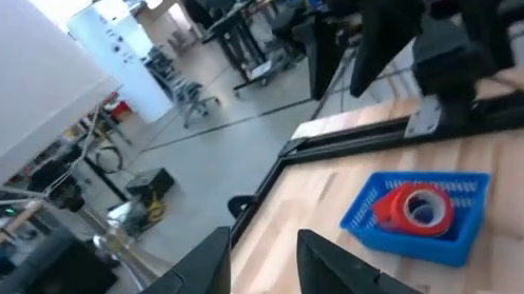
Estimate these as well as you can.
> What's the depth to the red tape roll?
417 millimeters, roughly.
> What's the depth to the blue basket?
379 millimeters, roughly.
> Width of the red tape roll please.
It's about 63 millimeters across.
